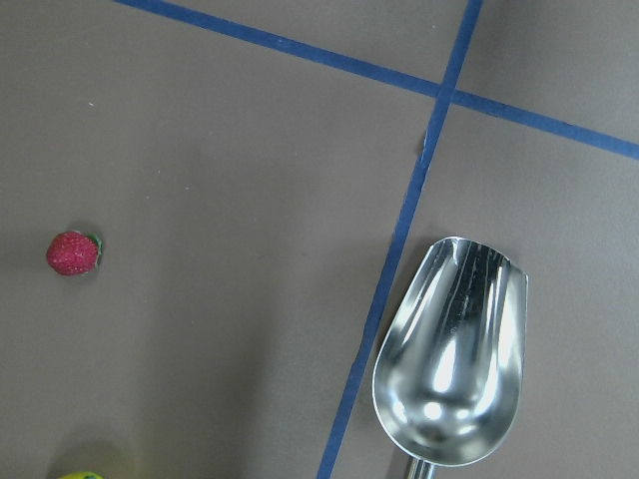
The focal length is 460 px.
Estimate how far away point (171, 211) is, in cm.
33.6
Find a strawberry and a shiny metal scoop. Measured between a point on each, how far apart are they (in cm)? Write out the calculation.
Strawberry: pixel (74, 251), depth ~ 31.7 cm
Shiny metal scoop: pixel (449, 366), depth ~ 32.0 cm
Gap across the image ~ 27.1 cm
Depth gap = 32.0 - 31.7 = 0.3 cm
Straight-line distance = sqrt(gap across the image**2 + depth gap**2) = sqrt(27.1**2 + 0.3**2) = 27.1 cm
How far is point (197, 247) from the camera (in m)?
0.338
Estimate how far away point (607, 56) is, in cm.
32.6
